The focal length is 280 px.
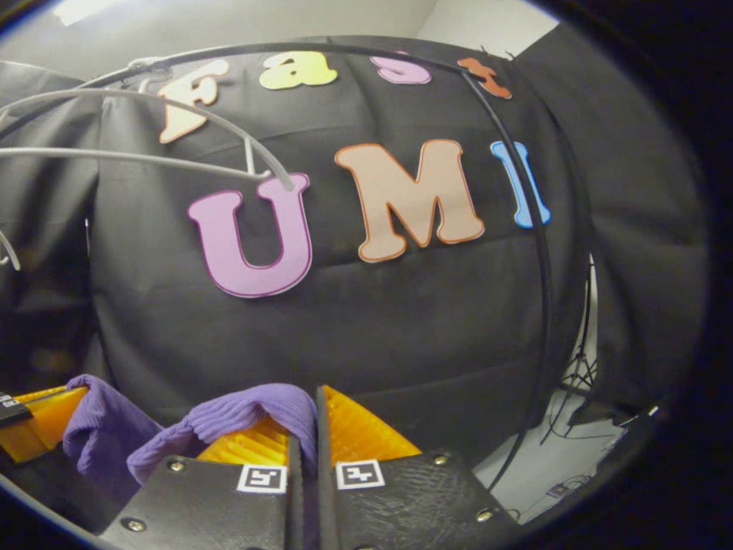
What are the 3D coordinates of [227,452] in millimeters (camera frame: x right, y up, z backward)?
(-45, -74, -70)

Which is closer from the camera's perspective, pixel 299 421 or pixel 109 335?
pixel 299 421

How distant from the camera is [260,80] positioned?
582 mm

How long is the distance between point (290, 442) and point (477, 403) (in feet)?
2.454

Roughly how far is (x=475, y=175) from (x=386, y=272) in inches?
15.39

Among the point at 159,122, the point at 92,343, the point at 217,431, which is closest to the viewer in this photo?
the point at 217,431

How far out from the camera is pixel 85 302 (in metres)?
0.397

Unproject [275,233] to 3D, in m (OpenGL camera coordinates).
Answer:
(-0.203, 0.108, -0.586)

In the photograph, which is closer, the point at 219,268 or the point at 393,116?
the point at 219,268

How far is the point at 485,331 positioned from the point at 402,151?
1.790 ft

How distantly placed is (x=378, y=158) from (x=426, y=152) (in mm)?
134

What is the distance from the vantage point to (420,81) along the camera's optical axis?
0.668 m

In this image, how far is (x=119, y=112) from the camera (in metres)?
0.484

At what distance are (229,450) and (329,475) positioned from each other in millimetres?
39

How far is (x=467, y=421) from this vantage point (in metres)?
0.649

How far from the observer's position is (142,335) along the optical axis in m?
0.461

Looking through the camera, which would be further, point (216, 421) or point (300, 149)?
point (300, 149)

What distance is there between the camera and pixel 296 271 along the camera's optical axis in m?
0.585

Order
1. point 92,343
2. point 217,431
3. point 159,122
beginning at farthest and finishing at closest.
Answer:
point 159,122 > point 92,343 > point 217,431

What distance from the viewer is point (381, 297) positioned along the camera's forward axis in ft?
2.013

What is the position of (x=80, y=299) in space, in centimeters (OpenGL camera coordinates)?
(-67.7, -7.0, -38.4)

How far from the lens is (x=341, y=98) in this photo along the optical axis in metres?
0.612

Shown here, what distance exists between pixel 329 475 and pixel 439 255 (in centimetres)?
61.7
